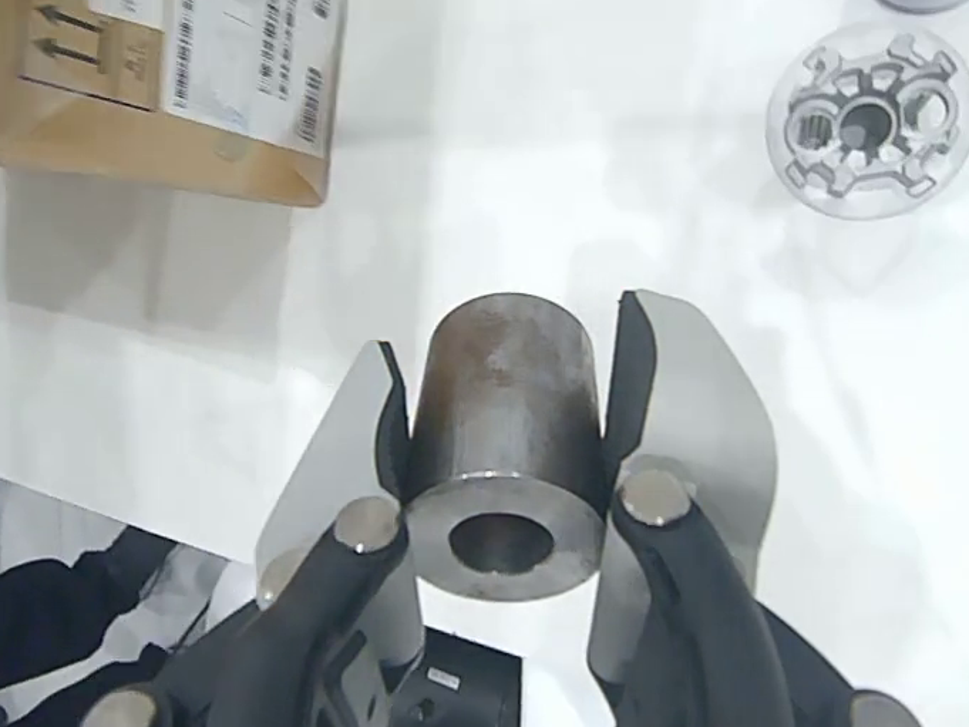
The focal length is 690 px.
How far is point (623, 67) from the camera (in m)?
0.288
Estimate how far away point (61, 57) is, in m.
0.209
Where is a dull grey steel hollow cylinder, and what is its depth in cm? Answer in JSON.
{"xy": [504, 465], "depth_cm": 10.3}
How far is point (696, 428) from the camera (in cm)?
9.7
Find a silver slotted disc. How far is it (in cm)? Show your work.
Position in the image: (871, 121)
Edge pixels: (872, 26), (872, 218)
Apparent size = 218 − 26 = 192 px
True size ≈ 5.9 cm
Distance from the camera = focal length × true size / apparent size = 690 × 5.9 / 192 = 21.2 cm
